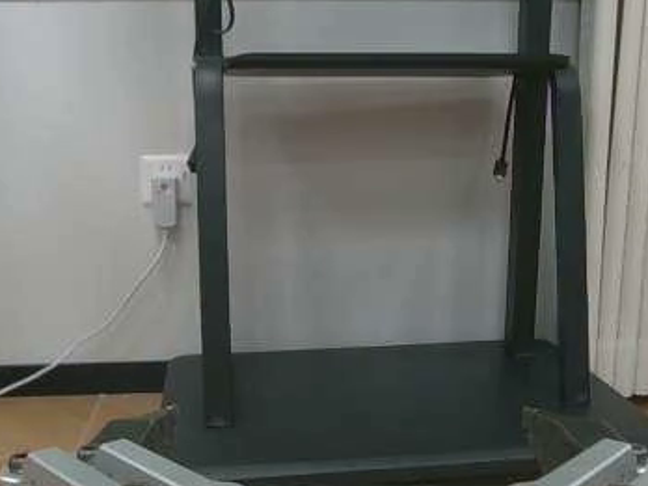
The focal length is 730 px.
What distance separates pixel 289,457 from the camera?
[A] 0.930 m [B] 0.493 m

A

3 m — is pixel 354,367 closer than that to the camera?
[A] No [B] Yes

B

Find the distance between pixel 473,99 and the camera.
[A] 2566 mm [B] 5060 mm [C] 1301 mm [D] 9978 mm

C

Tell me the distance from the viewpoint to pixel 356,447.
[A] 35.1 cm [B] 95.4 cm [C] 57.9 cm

B

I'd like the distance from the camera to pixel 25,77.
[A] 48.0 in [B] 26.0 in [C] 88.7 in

A

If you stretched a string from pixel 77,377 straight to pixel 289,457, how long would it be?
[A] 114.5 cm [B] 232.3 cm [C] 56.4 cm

C

